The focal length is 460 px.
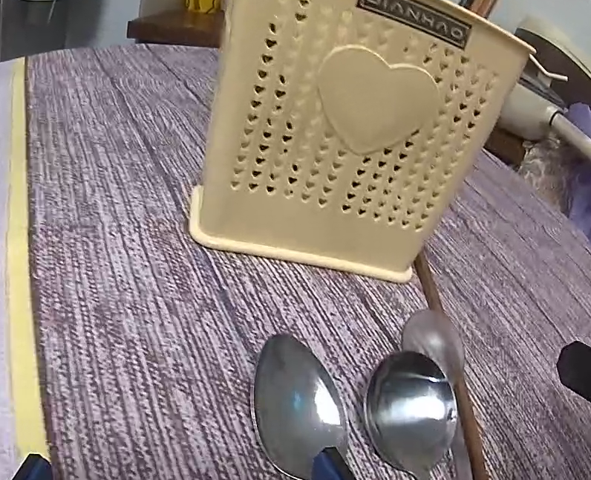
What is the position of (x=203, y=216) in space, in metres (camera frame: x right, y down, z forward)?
(-0.047, -0.012, 0.231)

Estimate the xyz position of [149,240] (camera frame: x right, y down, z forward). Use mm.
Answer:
(-74, -1, 224)

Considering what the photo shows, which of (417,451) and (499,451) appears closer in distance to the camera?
(417,451)

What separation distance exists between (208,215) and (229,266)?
0.03m

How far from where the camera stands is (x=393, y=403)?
0.17m

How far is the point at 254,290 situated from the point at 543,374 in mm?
188

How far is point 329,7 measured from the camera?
0.559 ft

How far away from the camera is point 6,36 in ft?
2.06

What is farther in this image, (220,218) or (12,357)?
(220,218)

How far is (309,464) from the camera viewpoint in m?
0.14

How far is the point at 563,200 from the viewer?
816 mm

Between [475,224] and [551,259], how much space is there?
0.332ft

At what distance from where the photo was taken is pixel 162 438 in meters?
0.14

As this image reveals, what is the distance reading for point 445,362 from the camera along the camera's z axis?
206mm

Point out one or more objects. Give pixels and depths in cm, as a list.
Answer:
- cream holder (353, 137): 20.7 cm

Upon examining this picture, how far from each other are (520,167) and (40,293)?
89.0 cm

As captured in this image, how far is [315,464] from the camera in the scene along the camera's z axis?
107mm

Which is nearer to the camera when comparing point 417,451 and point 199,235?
point 417,451
